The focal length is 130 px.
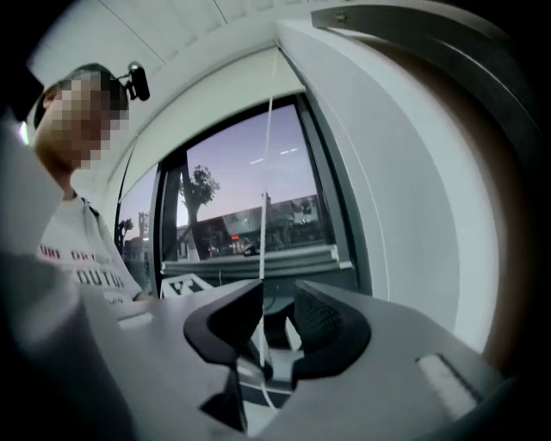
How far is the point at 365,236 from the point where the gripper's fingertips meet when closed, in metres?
0.286

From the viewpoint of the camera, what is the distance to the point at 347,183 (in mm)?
321

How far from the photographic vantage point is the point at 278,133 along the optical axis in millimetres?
479

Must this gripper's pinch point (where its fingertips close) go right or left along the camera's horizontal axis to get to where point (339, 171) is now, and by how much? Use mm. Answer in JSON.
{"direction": "right", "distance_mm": 179}

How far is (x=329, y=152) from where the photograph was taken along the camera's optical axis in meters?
0.357

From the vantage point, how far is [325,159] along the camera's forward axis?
37.3 cm

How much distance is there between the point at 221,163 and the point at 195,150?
263mm

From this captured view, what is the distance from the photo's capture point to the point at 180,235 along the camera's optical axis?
21.44 inches

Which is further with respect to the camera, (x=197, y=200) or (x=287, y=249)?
(x=197, y=200)

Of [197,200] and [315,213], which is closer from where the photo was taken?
[315,213]

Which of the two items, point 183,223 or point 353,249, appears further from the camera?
point 183,223

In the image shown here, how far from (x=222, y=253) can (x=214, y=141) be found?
557mm

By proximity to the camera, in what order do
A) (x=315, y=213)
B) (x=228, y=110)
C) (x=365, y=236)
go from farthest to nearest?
(x=228, y=110), (x=315, y=213), (x=365, y=236)

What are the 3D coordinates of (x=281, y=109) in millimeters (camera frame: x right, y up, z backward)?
(19, 495, -494)

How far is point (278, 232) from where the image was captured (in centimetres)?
41.5

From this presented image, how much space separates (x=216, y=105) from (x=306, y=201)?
70.8cm

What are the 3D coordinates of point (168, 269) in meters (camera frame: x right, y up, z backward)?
(-0.534, -0.249, -0.500)

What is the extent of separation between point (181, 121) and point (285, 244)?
929 mm

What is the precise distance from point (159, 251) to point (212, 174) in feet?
1.578

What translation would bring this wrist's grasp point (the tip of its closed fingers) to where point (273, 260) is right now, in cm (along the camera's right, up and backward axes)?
(-0.7, -7.6, -27.7)

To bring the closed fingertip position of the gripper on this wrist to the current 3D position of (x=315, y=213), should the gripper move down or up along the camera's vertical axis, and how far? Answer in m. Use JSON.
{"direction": "up", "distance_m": 0.068}

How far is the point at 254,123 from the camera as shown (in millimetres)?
528

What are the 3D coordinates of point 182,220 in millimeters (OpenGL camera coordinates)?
(-474, -10, -560)

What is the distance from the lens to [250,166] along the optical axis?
49.5 cm

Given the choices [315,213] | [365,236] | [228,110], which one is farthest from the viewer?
[228,110]

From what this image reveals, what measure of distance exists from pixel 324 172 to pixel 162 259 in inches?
32.33

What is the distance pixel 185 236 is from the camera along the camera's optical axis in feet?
1.758
